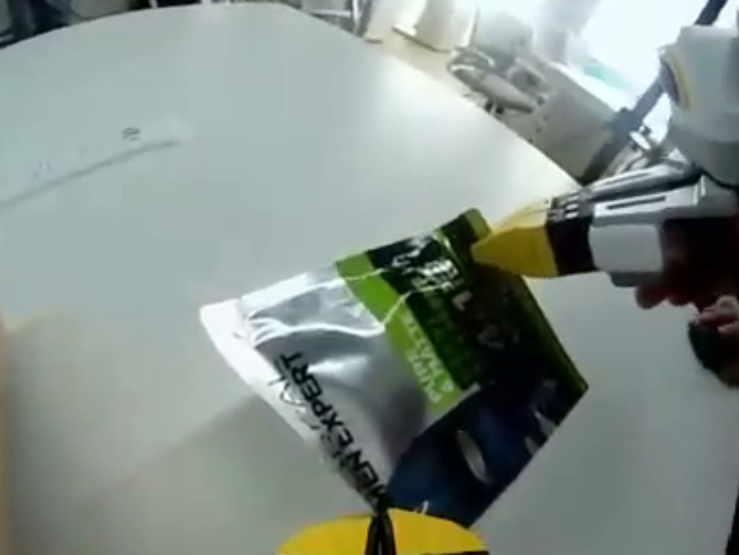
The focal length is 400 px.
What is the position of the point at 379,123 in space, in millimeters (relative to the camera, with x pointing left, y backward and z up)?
(-10, -409, 167)

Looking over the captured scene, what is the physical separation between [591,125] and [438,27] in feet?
9.541

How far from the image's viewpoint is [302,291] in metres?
0.154

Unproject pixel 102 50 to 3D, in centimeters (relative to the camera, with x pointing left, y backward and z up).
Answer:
(39.2, -42.1, 35.7)

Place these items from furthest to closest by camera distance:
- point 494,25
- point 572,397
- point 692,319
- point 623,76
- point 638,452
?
point 623,76 > point 494,25 > point 692,319 > point 638,452 > point 572,397

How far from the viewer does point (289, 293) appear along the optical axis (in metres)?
0.152

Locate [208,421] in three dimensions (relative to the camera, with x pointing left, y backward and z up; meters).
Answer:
(0.074, -0.161, -0.063)

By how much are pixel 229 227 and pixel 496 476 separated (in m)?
0.209

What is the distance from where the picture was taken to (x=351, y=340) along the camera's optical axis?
150 millimetres

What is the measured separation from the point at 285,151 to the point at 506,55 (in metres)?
2.546

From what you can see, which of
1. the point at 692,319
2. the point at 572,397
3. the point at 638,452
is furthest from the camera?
the point at 692,319

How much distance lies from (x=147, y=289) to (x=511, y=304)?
0.196m

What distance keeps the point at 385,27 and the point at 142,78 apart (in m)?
3.998

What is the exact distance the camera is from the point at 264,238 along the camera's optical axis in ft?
0.806

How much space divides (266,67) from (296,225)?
31.4 cm

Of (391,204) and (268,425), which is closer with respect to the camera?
(268,425)

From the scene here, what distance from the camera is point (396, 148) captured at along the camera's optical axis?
1.244ft

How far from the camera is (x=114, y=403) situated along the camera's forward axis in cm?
15.1

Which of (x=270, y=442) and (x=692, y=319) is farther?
(x=692, y=319)

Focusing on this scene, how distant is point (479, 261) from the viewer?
19.7cm

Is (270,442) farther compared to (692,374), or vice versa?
(692,374)

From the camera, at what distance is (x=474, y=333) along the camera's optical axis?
0.586 ft

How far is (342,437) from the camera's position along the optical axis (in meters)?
0.130
